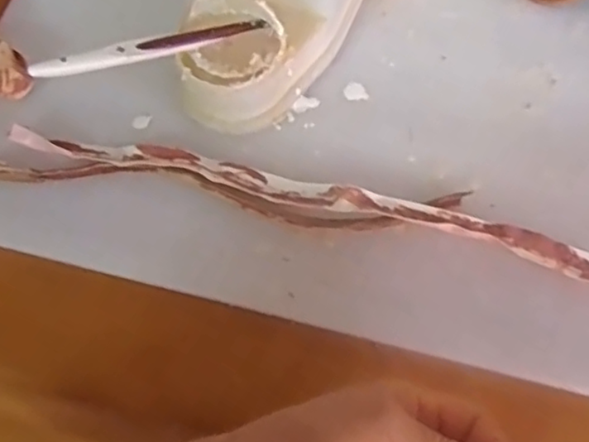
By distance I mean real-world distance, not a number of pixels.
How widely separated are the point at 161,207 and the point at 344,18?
180 mm

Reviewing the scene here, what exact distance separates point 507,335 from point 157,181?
8.91 inches

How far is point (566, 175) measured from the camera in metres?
0.401

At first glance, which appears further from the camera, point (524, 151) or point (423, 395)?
point (524, 151)

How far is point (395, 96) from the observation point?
1.421 ft

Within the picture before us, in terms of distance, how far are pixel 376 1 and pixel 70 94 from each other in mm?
225

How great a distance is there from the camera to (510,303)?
369mm

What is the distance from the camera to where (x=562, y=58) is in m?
0.436

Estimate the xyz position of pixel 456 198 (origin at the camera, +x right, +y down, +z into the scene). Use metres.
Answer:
(0.099, -0.014, 0.398)

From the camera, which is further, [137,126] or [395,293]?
[137,126]

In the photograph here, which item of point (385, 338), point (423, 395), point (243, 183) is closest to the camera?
point (423, 395)

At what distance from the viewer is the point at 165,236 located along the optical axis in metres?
0.394

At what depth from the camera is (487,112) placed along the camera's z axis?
16.68 inches

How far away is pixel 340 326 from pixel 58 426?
0.190 meters

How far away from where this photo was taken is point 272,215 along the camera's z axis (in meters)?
0.394

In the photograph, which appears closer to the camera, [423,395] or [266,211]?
[423,395]

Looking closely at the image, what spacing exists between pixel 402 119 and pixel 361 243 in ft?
0.308

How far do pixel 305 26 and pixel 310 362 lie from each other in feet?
0.675

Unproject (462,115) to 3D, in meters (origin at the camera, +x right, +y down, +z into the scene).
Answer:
(0.109, -0.069, 0.425)

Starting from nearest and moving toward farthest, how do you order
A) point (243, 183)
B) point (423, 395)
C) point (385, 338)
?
1. point (423, 395)
2. point (385, 338)
3. point (243, 183)

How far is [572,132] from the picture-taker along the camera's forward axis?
413 mm

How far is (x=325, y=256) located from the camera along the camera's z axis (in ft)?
1.265

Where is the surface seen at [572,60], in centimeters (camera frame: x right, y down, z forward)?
(18.4, -10.6, 43.4)
